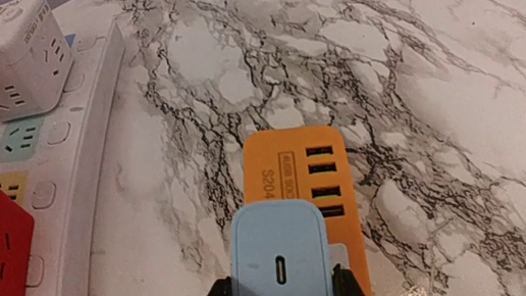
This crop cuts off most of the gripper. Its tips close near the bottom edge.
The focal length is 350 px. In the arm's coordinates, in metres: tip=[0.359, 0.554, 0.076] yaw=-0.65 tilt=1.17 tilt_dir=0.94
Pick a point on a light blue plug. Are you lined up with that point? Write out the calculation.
Light blue plug: at (279, 266)
Spot straight below the gripper: (273, 294)
Offset right in the picture ≈ 0.003 m
Offset up in the picture ≈ 0.006 m
Picture right, in the arm's axes = (cos(yaw), sin(yaw)) = (cos(-0.65), sin(-0.65)) = (0.796, -0.605)
Picture up, in the arm's axes = (-sin(yaw), cos(yaw)) = (0.605, 0.796)
Move = offset right · picture right + offset up · picture up = 0.003 · (0.796, -0.605) + 0.006 · (0.605, 0.796) = (0.006, 0.003) m
New position = tip + move = (0.359, 0.554) + (0.006, 0.003) = (0.365, 0.557) m
Distance to move = √(0.006² + 0.003²) = 0.007 m
Lined up (within 0.02 m)? 0.007 < 0.02, so yes
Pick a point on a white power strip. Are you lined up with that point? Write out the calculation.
White power strip: at (95, 180)
Spot straight below the gripper: (273, 294)
Offset right in the picture ≈ -0.105 m
Offset up in the picture ≈ 0.072 m
Picture right, in the arm's axes = (cos(yaw), sin(yaw)) = (cos(-0.65), sin(-0.65)) = (0.796, -0.605)
Picture up, in the arm's axes = (-sin(yaw), cos(yaw)) = (0.605, 0.796)
Move = offset right · picture right + offset up · picture up = -0.105 · (0.796, -0.605) + 0.072 · (0.605, 0.796) = (-0.040, 0.121) m
New position = tip + move = (0.359, 0.554) + (-0.040, 0.121) = (0.319, 0.675) m
Distance to move = √((-0.040)² + 0.121²) = 0.127 m
Lined up (within 0.02 m)? 0.127 ≥ 0.02, so no
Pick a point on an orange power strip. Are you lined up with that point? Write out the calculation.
Orange power strip: at (299, 170)
Spot straight below the gripper: (273, 294)
Offset right in the picture ≈ 0.011 m
Offset up in the picture ≈ 0.063 m
Picture right, in the arm's axes = (cos(yaw), sin(yaw)) = (cos(-0.65), sin(-0.65)) = (0.796, -0.605)
Picture up, in the arm's axes = (-sin(yaw), cos(yaw)) = (0.605, 0.796)
Move = offset right · picture right + offset up · picture up = 0.011 · (0.796, -0.605) + 0.063 · (0.605, 0.796) = (0.047, 0.043) m
New position = tip + move = (0.359, 0.554) + (0.047, 0.043) = (0.406, 0.597) m
Distance to move = √(0.047² + 0.043²) = 0.064 m
Lined up (within 0.02 m)? 0.064 ≥ 0.02, so no
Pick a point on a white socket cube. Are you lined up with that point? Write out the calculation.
White socket cube: at (15, 55)
Spot straight below the gripper: (273, 294)
Offset right in the picture ≈ -0.137 m
Offset up in the picture ≈ 0.106 m
Picture right, in the arm's axes = (cos(yaw), sin(yaw)) = (cos(-0.65), sin(-0.65)) = (0.796, -0.605)
Picture up, in the arm's axes = (-sin(yaw), cos(yaw)) = (0.605, 0.796)
Move = offset right · picture right + offset up · picture up = -0.137 · (0.796, -0.605) + 0.106 · (0.605, 0.796) = (-0.045, 0.167) m
New position = tip + move = (0.359, 0.554) + (-0.045, 0.167) = (0.314, 0.721) m
Distance to move = √((-0.045)² + 0.167²) = 0.173 m
Lined up (within 0.02 m)? 0.173 ≥ 0.02, so no
